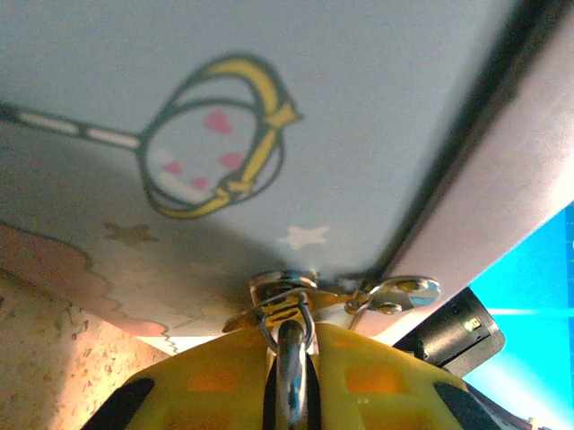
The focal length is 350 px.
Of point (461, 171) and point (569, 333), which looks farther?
point (569, 333)

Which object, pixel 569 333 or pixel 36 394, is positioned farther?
pixel 569 333

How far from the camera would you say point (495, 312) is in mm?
709

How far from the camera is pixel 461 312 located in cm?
23.0

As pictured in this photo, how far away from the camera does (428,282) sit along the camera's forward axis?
0.07 metres

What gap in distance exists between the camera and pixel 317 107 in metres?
0.04

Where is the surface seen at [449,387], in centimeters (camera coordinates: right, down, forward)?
(2.9, 3.1, 6.3)

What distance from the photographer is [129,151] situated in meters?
0.04

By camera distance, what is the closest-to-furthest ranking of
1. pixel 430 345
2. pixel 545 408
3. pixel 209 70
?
1. pixel 209 70
2. pixel 430 345
3. pixel 545 408

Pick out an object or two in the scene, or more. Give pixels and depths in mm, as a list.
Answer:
- tin (359, 134): 39 mm

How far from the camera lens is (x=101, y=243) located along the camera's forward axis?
0.178ft

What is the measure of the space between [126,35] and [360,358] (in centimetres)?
7.0

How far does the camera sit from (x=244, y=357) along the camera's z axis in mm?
73

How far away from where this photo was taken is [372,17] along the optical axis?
3.0cm

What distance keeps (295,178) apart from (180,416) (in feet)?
0.16

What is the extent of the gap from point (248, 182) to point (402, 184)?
2.0 cm

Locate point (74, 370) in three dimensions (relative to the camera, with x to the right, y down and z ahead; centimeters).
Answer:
(-4.6, 3.4, 7.5)

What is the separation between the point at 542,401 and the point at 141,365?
877mm
